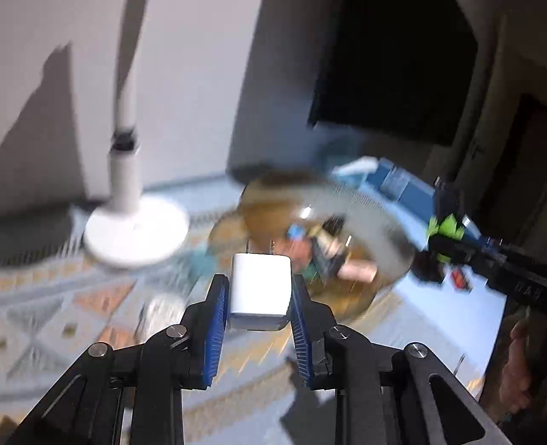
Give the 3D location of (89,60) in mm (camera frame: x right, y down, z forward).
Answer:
(-251, -222, 242)

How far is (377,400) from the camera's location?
51 mm

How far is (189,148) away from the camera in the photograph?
431 mm

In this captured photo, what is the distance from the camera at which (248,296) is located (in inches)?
3.96

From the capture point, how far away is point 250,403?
0.674 feet

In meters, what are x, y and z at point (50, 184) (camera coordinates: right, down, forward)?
(-0.354, -0.059, 0.302)

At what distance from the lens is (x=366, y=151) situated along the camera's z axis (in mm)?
777

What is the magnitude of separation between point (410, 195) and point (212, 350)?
673mm

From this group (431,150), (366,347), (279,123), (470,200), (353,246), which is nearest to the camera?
(366,347)

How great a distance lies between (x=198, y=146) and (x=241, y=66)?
0.532 feet

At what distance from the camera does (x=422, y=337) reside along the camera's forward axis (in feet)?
1.003

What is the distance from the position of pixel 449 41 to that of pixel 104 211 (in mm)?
1002

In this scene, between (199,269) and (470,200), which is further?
(470,200)

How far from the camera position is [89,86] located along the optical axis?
265 mm

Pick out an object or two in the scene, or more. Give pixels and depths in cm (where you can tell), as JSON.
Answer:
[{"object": "bowl", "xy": [268, 207], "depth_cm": 44.0}, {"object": "white plug-in charger", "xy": [260, 290], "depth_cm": 10.3}, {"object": "patterned mat", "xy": [24, 326]}, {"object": "white desk lamp", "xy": [135, 228], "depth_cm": 33.3}]

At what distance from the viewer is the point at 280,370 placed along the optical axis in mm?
242

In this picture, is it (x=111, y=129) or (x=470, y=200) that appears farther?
(x=470, y=200)

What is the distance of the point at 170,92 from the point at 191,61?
0.060 meters
